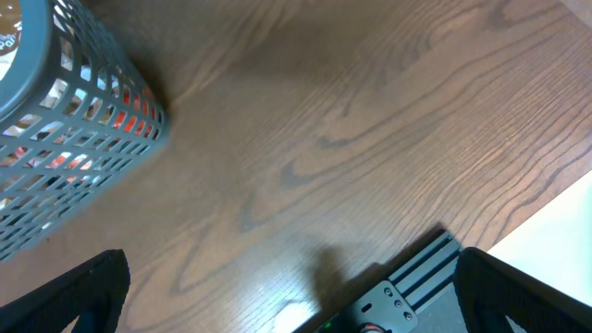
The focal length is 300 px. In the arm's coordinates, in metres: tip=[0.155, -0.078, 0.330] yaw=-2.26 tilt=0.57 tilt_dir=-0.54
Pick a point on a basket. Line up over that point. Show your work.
Basket: at (83, 116)
Where the gripper would land: (316, 221)
Error right in the image ~ -0.218 m
Error up in the image ~ 0.106 m
Image right, in the arm's axes = (cos(yaw), sin(yaw)) = (cos(-2.26), sin(-2.26)) = (-0.636, -0.772)
Image up, in the arm's axes = (-sin(yaw), cos(yaw)) = (0.772, -0.636)
Move = error right * image right + error up * image up = -0.218 * (-0.636, -0.772) + 0.106 * (0.772, -0.636) = (0.220, 0.101) m
Target = tip + move = (0.155, -0.078) + (0.220, 0.101) = (0.375, 0.023) m
Distance to move = sqrt(0.220**2 + 0.101**2) = 0.242 m
Lined up before the move (within 0.02 m)? 0.242 >= 0.02, so no
